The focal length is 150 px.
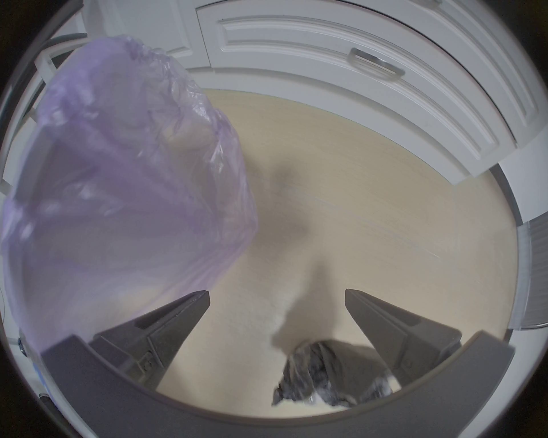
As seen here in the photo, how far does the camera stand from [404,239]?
0.776 feet

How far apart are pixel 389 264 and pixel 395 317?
244 mm

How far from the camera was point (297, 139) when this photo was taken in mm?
295

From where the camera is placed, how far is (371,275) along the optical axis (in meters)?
0.222

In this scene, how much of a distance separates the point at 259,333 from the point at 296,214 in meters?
0.206

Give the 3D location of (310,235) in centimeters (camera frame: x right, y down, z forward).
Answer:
(6.0, 2.6, 24.2)

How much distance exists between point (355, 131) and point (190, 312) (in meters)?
0.435

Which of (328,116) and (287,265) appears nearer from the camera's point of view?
(287,265)

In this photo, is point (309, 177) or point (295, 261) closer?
point (295, 261)

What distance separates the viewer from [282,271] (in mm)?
227

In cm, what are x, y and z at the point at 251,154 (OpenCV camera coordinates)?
(-4.7, -13.1, 28.5)

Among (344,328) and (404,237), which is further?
(404,237)

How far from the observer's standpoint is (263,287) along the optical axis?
221 mm

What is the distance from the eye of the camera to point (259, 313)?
0.209 meters

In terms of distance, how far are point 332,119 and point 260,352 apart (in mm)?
513

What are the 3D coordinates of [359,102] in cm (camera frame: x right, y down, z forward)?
(19.5, -26.6, 25.4)

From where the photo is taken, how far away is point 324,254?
0.234 metres

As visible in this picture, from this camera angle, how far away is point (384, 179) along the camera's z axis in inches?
10.65

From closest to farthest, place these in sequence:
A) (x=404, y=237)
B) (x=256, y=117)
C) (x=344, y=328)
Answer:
(x=344, y=328)
(x=404, y=237)
(x=256, y=117)

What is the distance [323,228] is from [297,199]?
0.224 ft

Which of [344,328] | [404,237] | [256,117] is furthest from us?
[256,117]

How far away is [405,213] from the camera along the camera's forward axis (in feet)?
0.824
